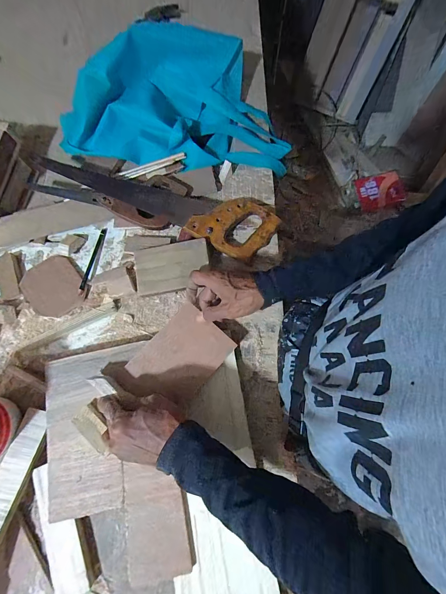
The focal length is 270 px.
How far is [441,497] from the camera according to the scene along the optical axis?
0.15 meters

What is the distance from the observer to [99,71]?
1.634 feet

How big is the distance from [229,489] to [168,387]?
0.533ft

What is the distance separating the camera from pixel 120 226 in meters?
0.52

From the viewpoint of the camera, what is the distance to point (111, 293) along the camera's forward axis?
0.47m

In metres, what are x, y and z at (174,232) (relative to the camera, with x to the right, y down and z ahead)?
(-0.092, -0.122, 0.511)

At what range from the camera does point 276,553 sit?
26.4cm

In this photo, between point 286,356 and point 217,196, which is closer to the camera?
point 286,356

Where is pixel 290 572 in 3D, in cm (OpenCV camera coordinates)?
(6.5, 26.3, 25.7)

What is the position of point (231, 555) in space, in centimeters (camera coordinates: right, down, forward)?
(1.1, 34.9, 36.5)

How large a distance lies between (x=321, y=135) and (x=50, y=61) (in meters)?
1.30

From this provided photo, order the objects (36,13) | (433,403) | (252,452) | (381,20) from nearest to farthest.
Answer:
(433,403)
(252,452)
(36,13)
(381,20)

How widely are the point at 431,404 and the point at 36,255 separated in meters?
0.60

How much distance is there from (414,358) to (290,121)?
163.2 centimetres

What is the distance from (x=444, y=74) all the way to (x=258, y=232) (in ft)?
5.42

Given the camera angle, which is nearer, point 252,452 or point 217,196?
point 252,452

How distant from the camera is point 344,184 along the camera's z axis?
4.630 feet

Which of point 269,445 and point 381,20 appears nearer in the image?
point 269,445

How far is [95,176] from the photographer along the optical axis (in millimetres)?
475

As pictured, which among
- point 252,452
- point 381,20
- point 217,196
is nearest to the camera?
point 252,452

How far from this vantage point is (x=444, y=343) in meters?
0.16

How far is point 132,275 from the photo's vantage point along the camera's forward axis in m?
0.49

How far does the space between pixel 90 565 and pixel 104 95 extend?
2.538 feet
